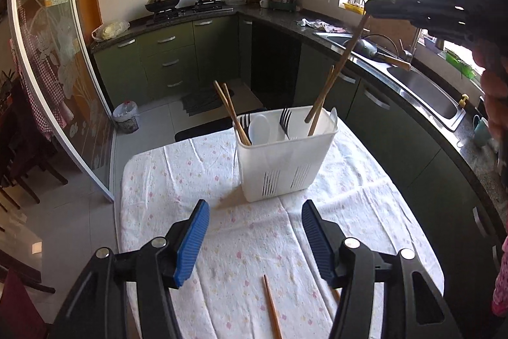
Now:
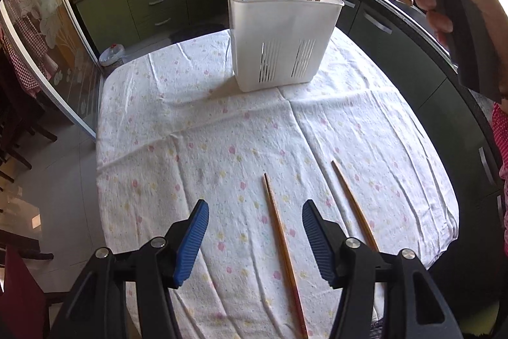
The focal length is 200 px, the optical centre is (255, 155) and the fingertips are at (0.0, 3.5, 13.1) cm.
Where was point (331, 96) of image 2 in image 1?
[325, 203]
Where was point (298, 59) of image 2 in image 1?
[296, 176]
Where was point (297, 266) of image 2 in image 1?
out of view
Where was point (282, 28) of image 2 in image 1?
[281, 160]
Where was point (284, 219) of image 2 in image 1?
[278, 308]
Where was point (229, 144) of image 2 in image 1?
[237, 250]
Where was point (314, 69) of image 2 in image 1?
[311, 178]
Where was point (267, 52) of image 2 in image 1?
[269, 177]
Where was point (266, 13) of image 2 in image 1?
[268, 151]
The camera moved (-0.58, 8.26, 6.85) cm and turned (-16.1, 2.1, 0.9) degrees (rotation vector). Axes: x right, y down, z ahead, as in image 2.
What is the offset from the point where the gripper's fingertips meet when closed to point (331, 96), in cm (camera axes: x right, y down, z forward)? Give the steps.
Match in image 1: (325, 203)
Lens distortion: too large to triangulate
Depth ≈ 30.3 cm
Right of the camera ≈ 12.6 cm
Down from the camera ≈ -9.6 cm
Offset = (right, down, depth) - fingertips = (12.6, -9.6, 30.3) - (0.0, 3.5, 13.1) = (12.6, -13.1, 17.2) cm
Would the fingertips close on that exact spot? no
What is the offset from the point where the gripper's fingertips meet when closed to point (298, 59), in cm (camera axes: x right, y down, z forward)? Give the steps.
Match in image 1: (296, 176)
Lens distortion: too large to triangulate
Depth ≈ 26.7 cm
Right of the camera ≈ 6.4 cm
Down from the camera ≈ -14.1 cm
Offset = (right, down, depth) - fingertips = (6.4, -14.1, 26.7) - (0.0, 3.5, 13.1) = (6.4, -17.6, 13.6) cm
Would the fingertips close on that exact spot? no
